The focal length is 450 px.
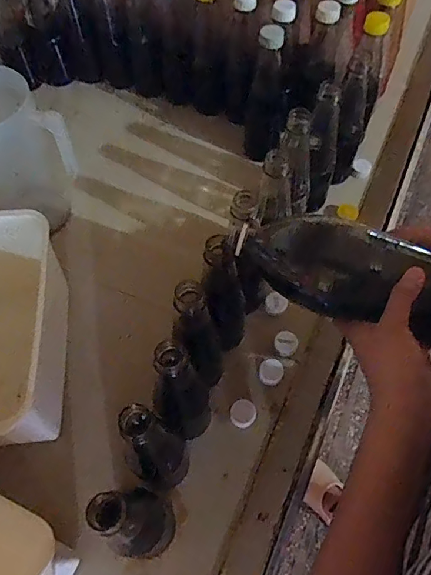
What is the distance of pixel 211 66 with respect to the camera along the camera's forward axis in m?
0.766

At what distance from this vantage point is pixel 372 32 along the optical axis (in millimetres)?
643

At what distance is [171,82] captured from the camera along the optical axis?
0.830 m

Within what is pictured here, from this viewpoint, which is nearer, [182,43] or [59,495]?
[59,495]

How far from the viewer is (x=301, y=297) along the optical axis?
1.345 ft

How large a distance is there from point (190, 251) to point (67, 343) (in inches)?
8.88

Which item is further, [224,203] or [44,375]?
[224,203]

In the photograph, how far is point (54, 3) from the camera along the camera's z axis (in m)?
0.798

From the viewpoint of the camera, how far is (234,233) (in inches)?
16.63

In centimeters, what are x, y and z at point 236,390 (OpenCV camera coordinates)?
(2.7, 13.3, 57.6)

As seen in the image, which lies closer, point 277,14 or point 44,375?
point 44,375

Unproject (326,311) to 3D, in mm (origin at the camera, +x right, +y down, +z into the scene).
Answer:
(101, 22, 408)

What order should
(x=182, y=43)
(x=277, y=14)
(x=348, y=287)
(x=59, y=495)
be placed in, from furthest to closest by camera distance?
(x=182, y=43) → (x=277, y=14) → (x=59, y=495) → (x=348, y=287)

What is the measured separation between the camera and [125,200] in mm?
744

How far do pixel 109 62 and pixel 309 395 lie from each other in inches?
27.09

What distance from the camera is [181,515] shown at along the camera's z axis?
51.3 centimetres

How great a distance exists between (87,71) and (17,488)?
0.729 meters

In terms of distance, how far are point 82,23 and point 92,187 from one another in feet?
0.984

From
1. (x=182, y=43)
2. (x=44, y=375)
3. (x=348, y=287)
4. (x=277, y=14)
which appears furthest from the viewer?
(x=182, y=43)

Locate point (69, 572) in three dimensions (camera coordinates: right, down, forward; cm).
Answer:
(-14.9, 29.1, 45.1)

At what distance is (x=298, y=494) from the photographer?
1.612ft

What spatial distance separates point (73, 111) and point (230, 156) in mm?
307

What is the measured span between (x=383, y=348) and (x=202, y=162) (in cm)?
52.1
